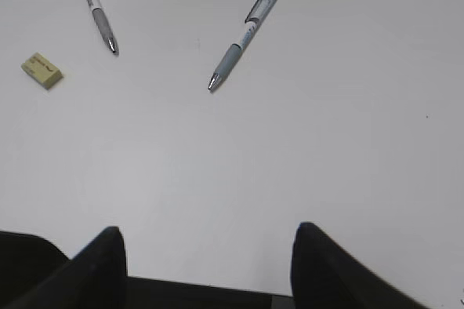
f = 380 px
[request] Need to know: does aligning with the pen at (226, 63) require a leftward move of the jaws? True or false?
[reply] false
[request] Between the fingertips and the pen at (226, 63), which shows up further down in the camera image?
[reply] The fingertips are further down in the camera image.
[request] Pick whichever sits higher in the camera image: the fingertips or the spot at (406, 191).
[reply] In the camera image, the spot at (406, 191) appears higher than the fingertips.
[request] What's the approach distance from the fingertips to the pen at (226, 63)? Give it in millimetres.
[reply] Approximately 277 millimetres.
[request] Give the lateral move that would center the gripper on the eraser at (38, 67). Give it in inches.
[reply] 6.2 inches to the left, more or less.
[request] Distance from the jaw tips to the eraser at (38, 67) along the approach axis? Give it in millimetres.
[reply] 278 millimetres ahead.
